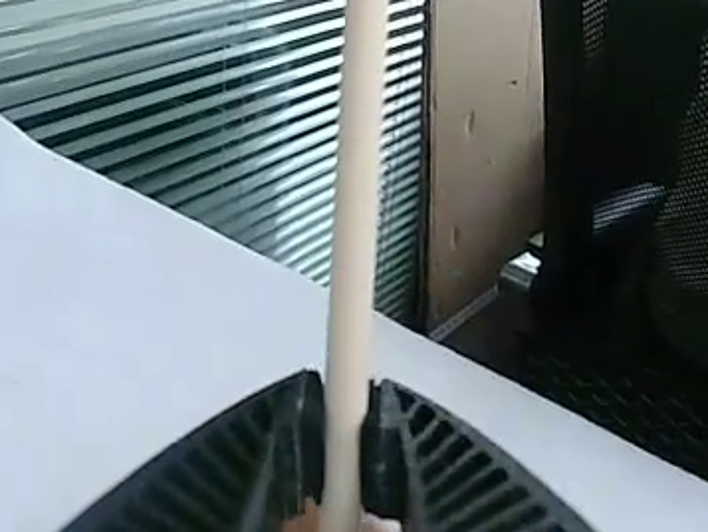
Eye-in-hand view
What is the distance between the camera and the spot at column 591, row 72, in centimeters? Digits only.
55.0

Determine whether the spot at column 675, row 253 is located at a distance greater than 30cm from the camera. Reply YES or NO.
YES

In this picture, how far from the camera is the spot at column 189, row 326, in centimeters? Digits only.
43.4

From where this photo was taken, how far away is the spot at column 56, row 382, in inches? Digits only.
15.7

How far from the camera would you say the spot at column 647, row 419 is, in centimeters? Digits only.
55.6

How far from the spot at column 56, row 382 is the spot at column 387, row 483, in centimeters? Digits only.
31.1

